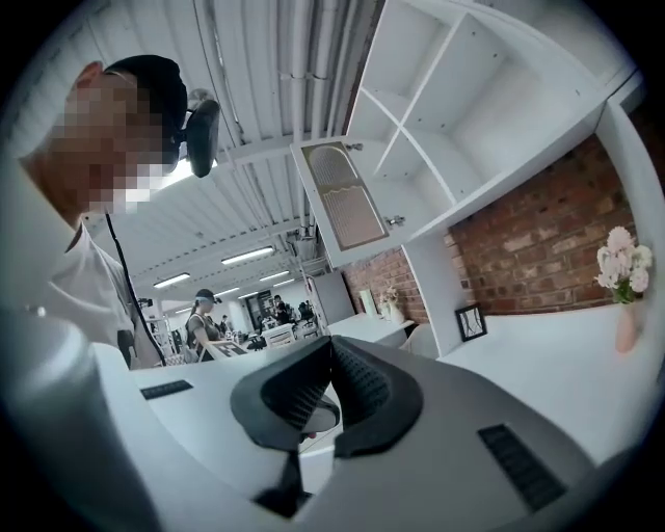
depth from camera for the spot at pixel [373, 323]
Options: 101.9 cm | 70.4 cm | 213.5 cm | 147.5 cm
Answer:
147.5 cm
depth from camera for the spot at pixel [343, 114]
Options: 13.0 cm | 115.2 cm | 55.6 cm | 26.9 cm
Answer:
115.2 cm
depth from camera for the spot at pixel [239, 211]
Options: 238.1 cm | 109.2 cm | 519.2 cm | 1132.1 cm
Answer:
238.1 cm
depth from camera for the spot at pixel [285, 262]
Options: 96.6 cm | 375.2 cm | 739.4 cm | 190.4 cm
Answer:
375.2 cm
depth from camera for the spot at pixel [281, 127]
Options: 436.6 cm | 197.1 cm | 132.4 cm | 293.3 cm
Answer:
132.4 cm
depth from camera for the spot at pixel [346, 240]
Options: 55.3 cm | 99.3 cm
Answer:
55.3 cm
